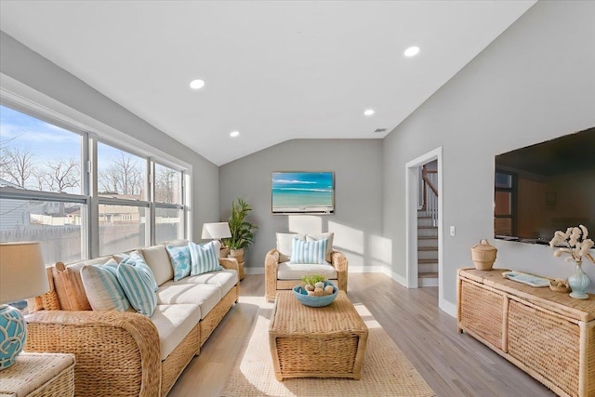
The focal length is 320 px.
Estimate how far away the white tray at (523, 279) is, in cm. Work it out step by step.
Opposite edges: (502, 272), (550, 285)
Actual size ≈ 38.9 cm
Apparent size = √((550 − 502)² + (285 − 272)²) = 50 px
Depth = focal length × actual size ÷ apparent size = 320 × 38.9 ÷ 50 = 249.0 cm
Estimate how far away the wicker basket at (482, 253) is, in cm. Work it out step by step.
Opposite edges: (484, 239), (484, 270)
Actual size ≈ 29.7 cm
Apparent size = 270 − 239 = 31 px
Depth = focal length × actual size ÷ apparent size = 320 × 29.7 ÷ 31 = 306.6 cm
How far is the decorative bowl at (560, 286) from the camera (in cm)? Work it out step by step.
Opposite edges: (549, 287), (570, 289)
Actual size ≈ 14.8 cm
Apparent size = √((570 − 549)² + (289 − 287)²) = 21 px
Depth = focal length × actual size ÷ apparent size = 320 × 14.8 ÷ 21 = 225.5 cm
